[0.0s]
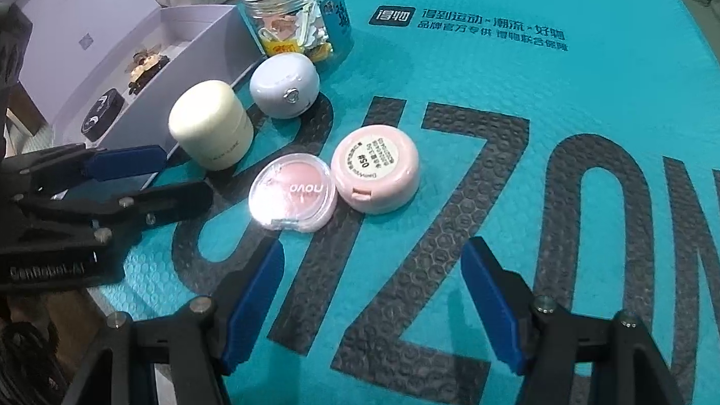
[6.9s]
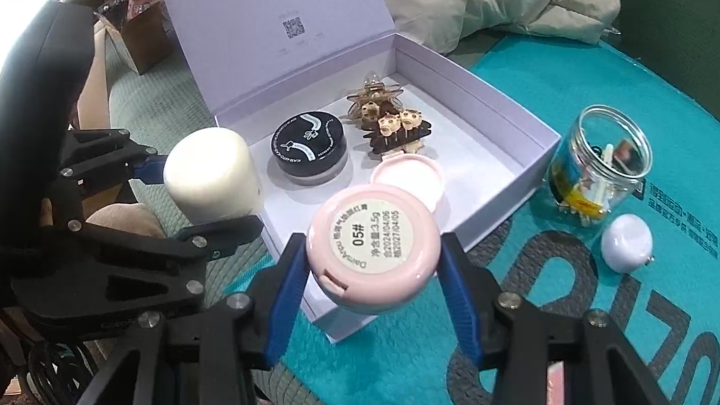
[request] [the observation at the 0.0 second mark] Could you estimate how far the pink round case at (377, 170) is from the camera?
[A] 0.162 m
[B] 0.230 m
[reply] A
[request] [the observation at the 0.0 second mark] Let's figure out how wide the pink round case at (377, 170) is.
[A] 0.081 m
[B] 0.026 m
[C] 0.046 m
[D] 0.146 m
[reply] C
